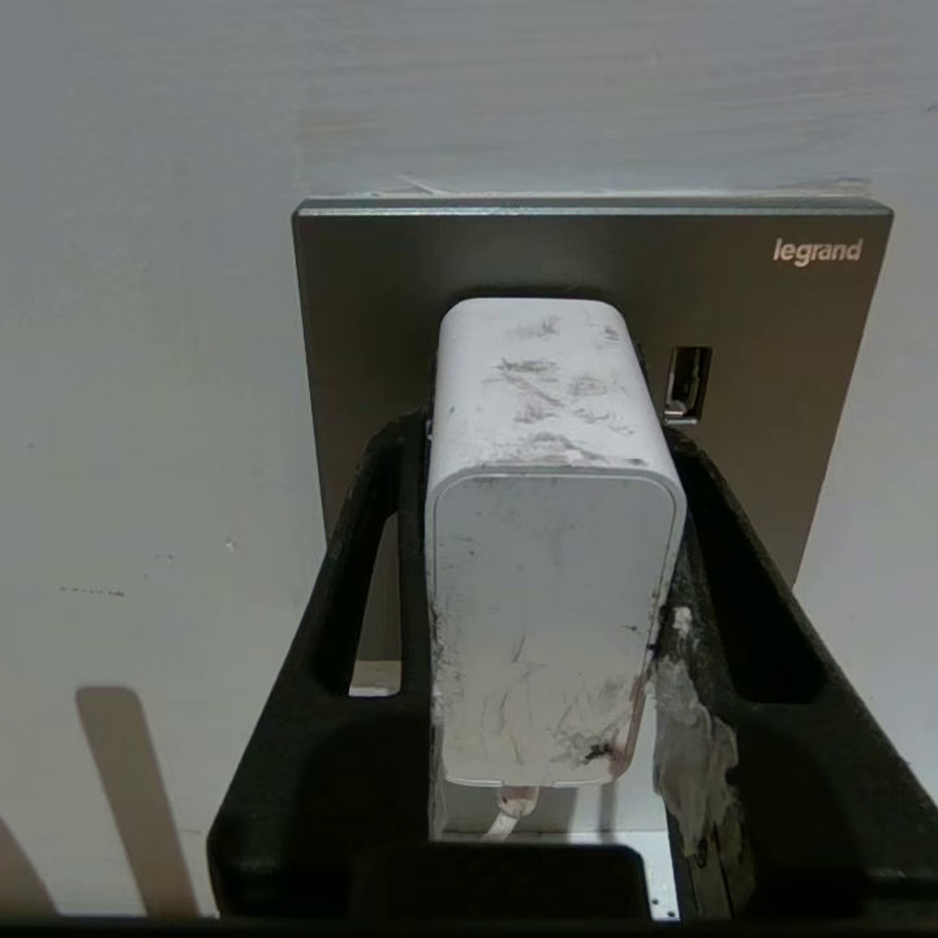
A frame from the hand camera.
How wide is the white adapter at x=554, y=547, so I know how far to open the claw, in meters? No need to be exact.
Somewhere near 0.03m.
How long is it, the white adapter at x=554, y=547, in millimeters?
It's 71mm long.
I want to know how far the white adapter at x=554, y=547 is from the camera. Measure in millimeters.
Its depth is about 101mm.
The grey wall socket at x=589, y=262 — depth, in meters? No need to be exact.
About 0.12m.
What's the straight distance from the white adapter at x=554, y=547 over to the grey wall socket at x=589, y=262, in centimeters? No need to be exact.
My estimate is 4cm.
